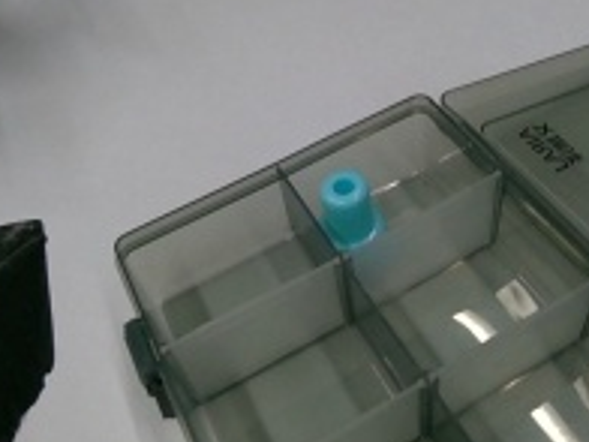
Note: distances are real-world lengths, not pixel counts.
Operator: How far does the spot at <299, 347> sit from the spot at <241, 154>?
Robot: About 4.2 inches apart.
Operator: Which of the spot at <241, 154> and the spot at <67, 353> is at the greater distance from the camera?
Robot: The more distant is the spot at <241, 154>.
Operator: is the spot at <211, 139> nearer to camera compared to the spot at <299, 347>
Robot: no
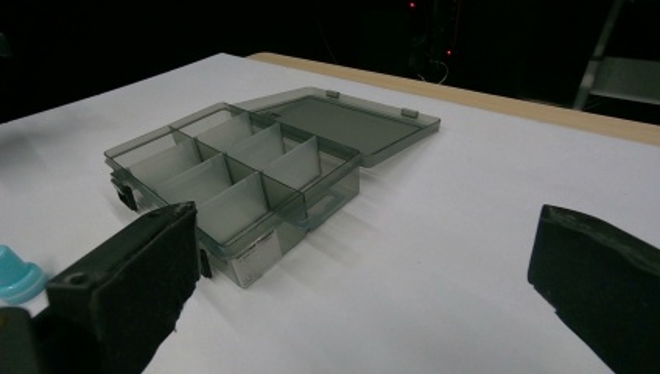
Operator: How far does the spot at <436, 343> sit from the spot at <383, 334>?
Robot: About 1.1 inches apart.
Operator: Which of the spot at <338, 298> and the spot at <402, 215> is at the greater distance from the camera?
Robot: The more distant is the spot at <402, 215>.
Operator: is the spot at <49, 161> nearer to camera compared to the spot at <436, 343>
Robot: no
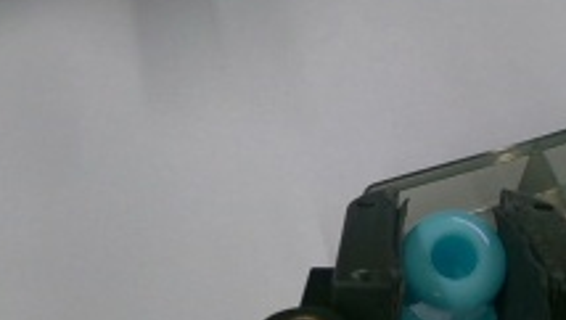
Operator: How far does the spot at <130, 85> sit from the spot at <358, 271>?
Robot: About 9.2 inches apart.
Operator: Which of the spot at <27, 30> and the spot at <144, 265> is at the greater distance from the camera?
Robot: The more distant is the spot at <27, 30>.
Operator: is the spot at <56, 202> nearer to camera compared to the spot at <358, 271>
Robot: no
